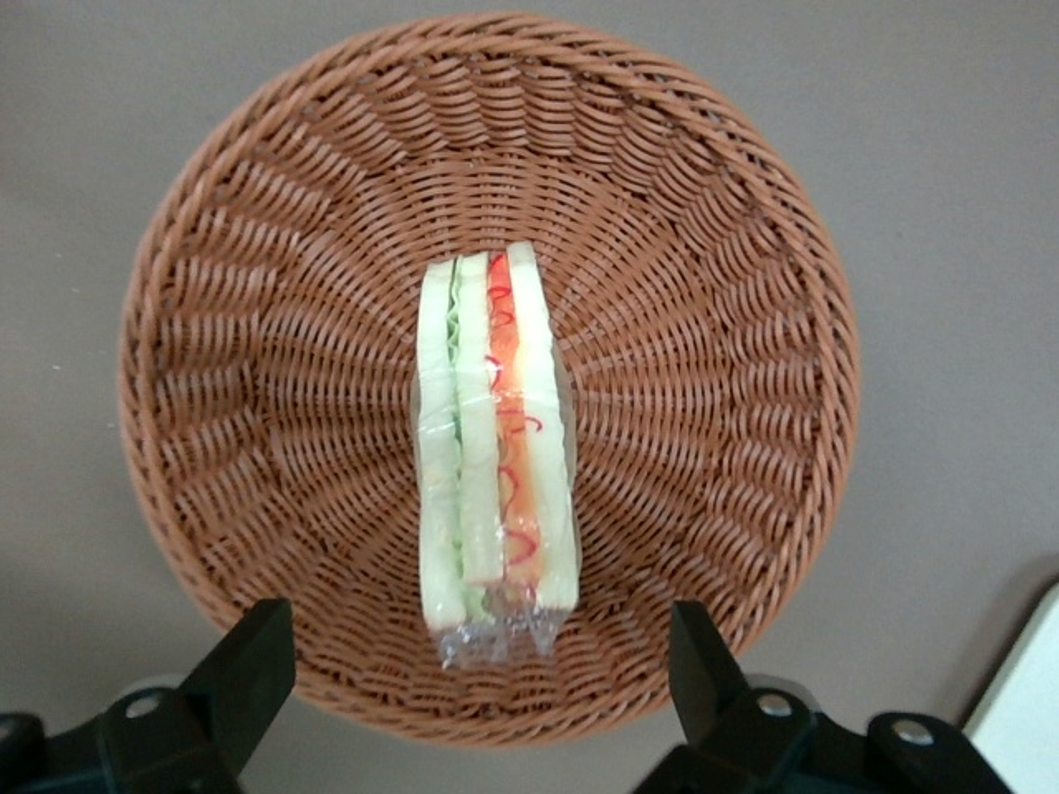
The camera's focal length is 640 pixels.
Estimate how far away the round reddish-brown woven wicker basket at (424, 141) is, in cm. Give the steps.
Physical size: about 28.9 cm
Edges: (119, 379), (856, 379)
Size in pixels = 856 - 119 = 737 px
Distance = focal length * physical size / size in pixels = 640 * 28.9 / 737 = 25.1 cm
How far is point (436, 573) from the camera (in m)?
0.191
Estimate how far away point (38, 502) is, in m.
0.314
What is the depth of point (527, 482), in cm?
20.4
